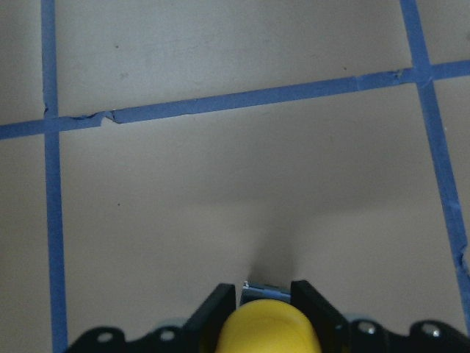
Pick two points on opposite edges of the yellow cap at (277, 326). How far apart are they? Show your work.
Real size ≈ 3.0 cm
Opposite edges: (223, 326), (311, 326)
Size in the image = 311 - 223 = 88 px
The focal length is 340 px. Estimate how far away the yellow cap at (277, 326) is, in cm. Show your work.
Depth = focal length * real size / size in the image = 340 * 3.0 / 88 = 11.6 cm
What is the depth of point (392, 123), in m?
0.21
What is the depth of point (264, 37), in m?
0.23
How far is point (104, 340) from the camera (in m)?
0.10
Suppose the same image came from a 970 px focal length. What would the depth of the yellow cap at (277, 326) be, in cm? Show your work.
Depth = focal length * real size / size in the image = 970 * 3.0 / 88 = 33.1 cm
